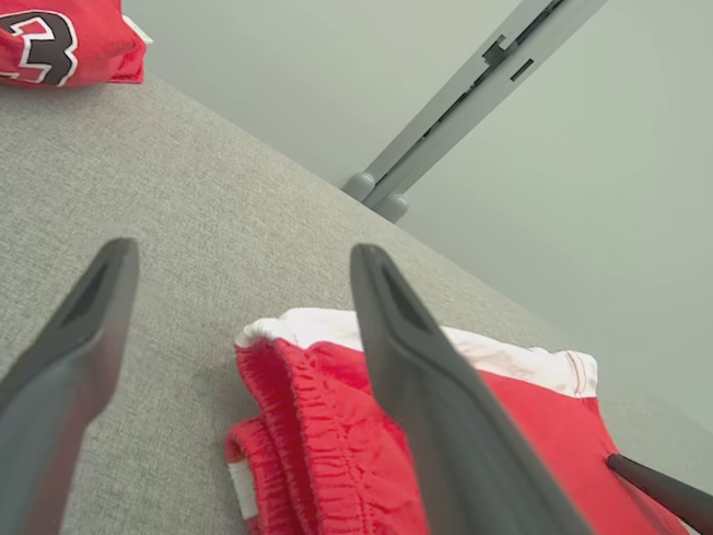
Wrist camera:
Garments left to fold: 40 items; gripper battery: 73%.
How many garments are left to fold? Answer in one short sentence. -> There are 40 garments left to fold.
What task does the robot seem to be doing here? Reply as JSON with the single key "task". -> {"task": "handling clothes on a flat surface"}
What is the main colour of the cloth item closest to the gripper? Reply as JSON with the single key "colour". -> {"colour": "red"}
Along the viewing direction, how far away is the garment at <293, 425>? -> 20.4 centimetres
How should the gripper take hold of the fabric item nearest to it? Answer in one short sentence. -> Pinch a folded edge of the fabric gently and lift it slowly so it doesn't slip or snag.
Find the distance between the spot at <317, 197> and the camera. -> 41.4 centimetres
